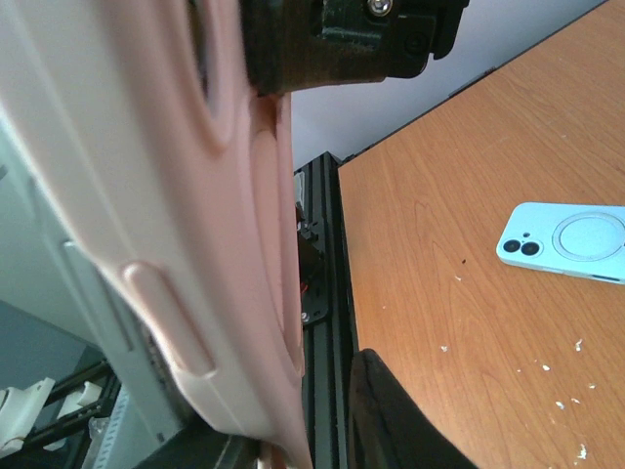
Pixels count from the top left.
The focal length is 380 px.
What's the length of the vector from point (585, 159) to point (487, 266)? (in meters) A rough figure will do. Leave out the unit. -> 0.16
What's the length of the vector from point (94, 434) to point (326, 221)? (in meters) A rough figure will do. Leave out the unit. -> 0.58
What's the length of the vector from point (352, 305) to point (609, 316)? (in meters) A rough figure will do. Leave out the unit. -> 0.27
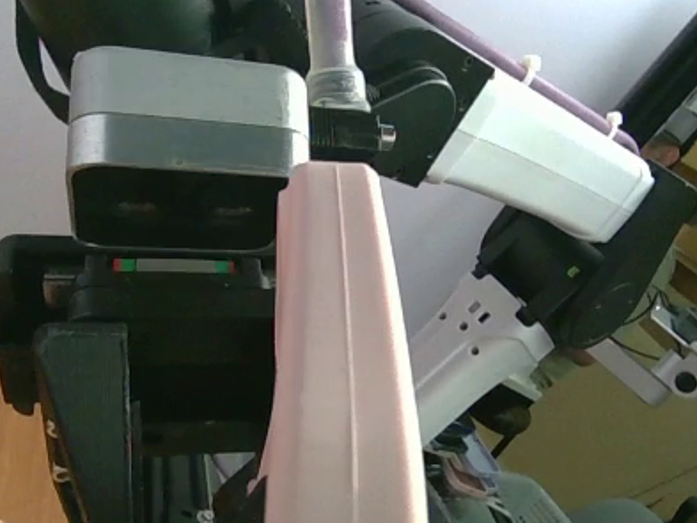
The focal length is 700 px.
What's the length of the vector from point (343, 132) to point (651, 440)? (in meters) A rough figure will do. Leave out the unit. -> 3.57
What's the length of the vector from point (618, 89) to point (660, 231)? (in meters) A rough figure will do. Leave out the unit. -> 0.40
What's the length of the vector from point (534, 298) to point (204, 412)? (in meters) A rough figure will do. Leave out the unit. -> 0.29
